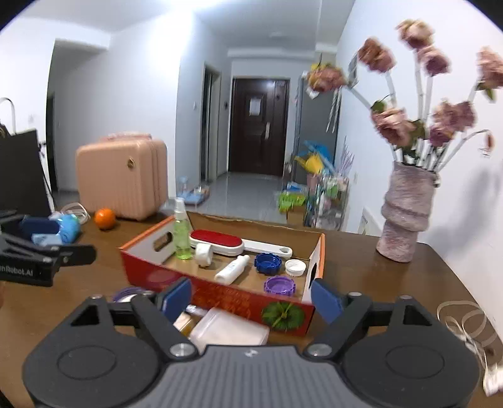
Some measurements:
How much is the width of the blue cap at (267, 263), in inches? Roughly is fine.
About 2 in

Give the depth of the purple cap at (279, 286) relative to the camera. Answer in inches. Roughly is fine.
About 15 in

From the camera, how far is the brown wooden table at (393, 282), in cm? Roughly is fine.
About 42 cm

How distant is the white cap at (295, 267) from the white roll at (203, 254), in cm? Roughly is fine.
About 18 cm

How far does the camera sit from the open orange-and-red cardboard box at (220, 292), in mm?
About 306 mm

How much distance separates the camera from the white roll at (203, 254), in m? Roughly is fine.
About 0.43 m

